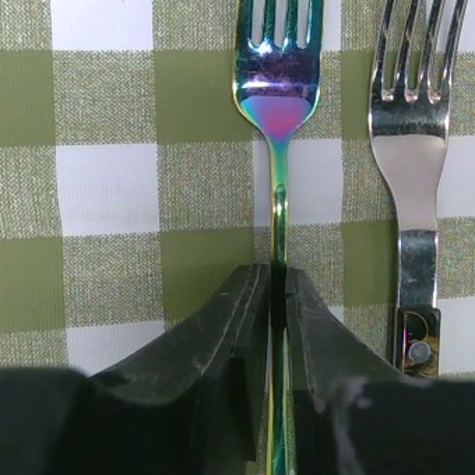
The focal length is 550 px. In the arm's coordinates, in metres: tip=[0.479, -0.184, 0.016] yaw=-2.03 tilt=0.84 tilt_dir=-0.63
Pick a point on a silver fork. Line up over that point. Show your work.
Silver fork: at (408, 115)
Spot straight below the gripper: (275, 274)
Gap right in the picture ~ 0.038 m
Gap up in the picture ~ 0.043 m
Picture right, in the arm's axes = (cos(yaw), sin(yaw)) = (cos(-2.03), sin(-2.03)) = (-0.443, -0.896)
Picture up, in the arm's axes = (-sin(yaw), cos(yaw)) = (0.896, -0.443)
Move = gap right * picture right + gap up * picture up = 0.038 * (-0.443, -0.896) + 0.043 * (0.896, -0.443) = (0.022, -0.053) m
Target = tip + move = (0.479, -0.184) + (0.022, -0.053) = (0.501, -0.237) m
Distance to move = sqrt(0.022**2 + (-0.053)**2) = 0.057 m
Lined up before the move (within 0.02 m)? 0.057 >= 0.02, so no
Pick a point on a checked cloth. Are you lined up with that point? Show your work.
Checked cloth: at (55, 168)
Spot straight below the gripper: (275, 274)
Gap right in the picture ~ -0.057 m
Gap up in the picture ~ 0.028 m
Picture right, in the arm's axes = (cos(yaw), sin(yaw)) = (cos(-2.03), sin(-2.03)) = (-0.443, -0.896)
Picture up, in the arm's axes = (-sin(yaw), cos(yaw)) = (0.896, -0.443)
Move = gap right * picture right + gap up * picture up = -0.057 * (-0.443, -0.896) + 0.028 * (0.896, -0.443) = (0.050, 0.039) m
Target = tip + move = (0.479, -0.184) + (0.050, 0.039) = (0.529, -0.145) m
Distance to move = sqrt(0.050**2 + 0.039**2) = 0.063 m
Lined up (within 0.02 m)? 0.063 >= 0.02, so no
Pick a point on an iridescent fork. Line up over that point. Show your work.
Iridescent fork: at (275, 76)
Spot straight below the gripper: (275, 274)
Gap right in the picture ~ 0.000 m
Gap up in the picture ~ 0.052 m
Picture right, in the arm's axes = (cos(yaw), sin(yaw)) = (cos(-2.03), sin(-2.03)) = (-0.443, -0.896)
Picture up, in the arm's axes = (-sin(yaw), cos(yaw)) = (0.896, -0.443)
Move = gap right * picture right + gap up * picture up = 0.000 * (-0.443, -0.896) + 0.052 * (0.896, -0.443) = (0.047, -0.023) m
Target = tip + move = (0.479, -0.184) + (0.047, -0.023) = (0.526, -0.207) m
Distance to move = sqrt(0.047**2 + (-0.023)**2) = 0.052 m
Lined up before the move (within 0.02 m)? 0.052 >= 0.02, so no
